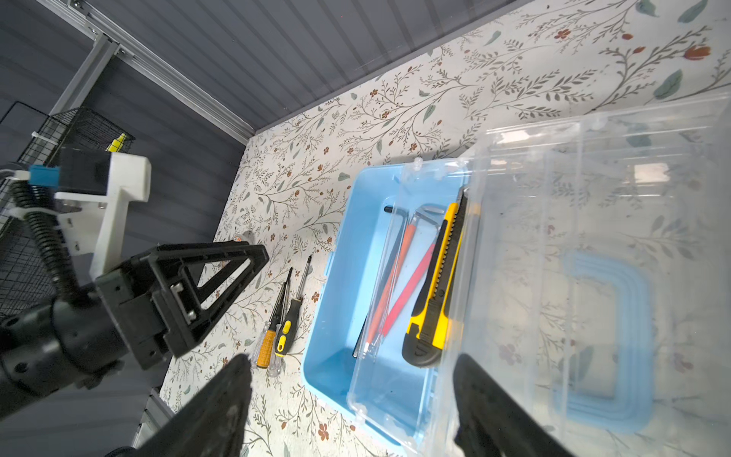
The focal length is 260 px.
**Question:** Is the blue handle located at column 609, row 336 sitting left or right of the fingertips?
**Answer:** right

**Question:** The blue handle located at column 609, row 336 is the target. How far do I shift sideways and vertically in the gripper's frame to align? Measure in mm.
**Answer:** right: 217, down: 89

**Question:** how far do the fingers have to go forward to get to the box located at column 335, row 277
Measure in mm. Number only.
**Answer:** 210

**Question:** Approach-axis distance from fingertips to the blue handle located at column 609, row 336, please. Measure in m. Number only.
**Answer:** 0.087

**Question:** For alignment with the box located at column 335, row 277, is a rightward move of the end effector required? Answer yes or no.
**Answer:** No

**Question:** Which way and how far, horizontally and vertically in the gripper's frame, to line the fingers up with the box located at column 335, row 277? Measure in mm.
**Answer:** left: 18, down: 125

